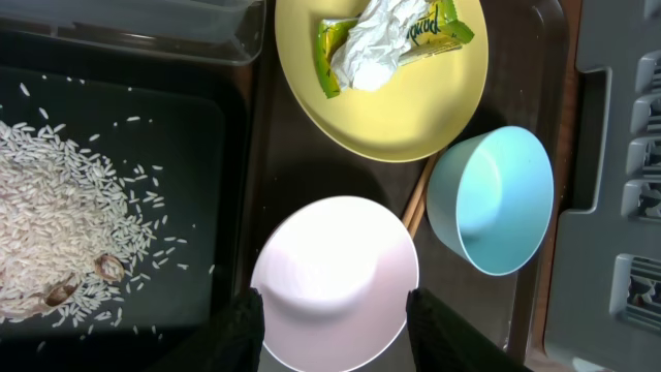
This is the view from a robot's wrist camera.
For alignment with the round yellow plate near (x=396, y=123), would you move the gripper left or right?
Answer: Hmm, right.
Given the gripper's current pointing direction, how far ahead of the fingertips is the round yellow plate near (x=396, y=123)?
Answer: 0.203 meters along the approach axis.
